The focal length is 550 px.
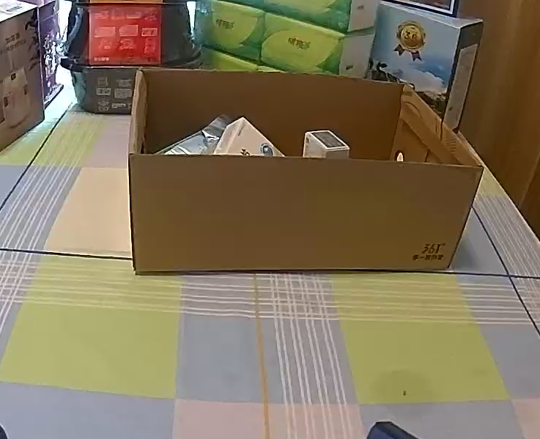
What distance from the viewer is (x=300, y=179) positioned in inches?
18.66

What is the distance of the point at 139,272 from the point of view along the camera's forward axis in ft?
1.71

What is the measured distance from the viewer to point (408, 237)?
0.54m

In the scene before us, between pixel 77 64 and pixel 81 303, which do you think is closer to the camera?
pixel 81 303

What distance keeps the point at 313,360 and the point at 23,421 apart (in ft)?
0.82

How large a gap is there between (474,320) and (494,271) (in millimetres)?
101

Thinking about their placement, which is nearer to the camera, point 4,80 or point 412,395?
point 412,395

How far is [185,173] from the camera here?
45.5 cm

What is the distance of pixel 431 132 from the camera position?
0.60 meters

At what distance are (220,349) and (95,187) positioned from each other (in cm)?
29.0

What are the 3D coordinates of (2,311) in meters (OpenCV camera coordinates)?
(-0.248, 0.080, 0.460)

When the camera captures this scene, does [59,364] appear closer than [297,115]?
Yes

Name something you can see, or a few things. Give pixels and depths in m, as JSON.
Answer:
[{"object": "checked tablecloth", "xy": [126, 355], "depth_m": 0.438}, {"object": "cardboard box", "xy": [302, 216], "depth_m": 0.499}]

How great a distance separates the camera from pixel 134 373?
1.394ft

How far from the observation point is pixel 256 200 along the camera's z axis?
48.1 cm

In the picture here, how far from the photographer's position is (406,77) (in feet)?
2.40

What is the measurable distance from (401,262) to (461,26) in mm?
351

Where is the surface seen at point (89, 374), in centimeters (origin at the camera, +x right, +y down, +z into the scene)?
(-14.8, 12.5, 41.8)
